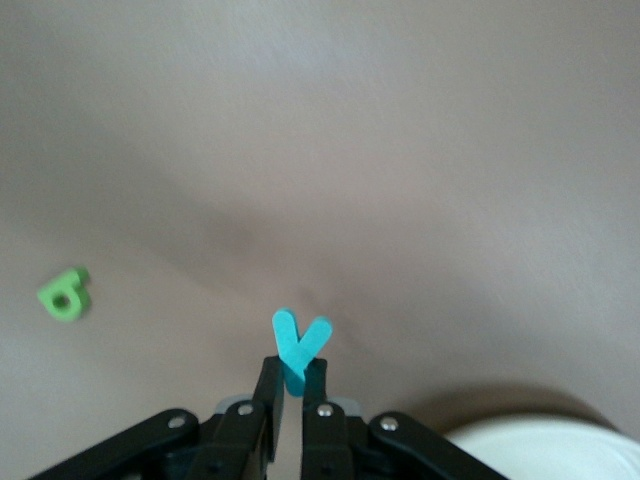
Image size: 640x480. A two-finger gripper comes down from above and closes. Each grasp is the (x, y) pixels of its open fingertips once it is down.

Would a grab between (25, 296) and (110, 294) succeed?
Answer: Yes

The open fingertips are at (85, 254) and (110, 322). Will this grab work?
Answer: No

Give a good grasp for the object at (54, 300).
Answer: [[48, 264], [97, 323]]

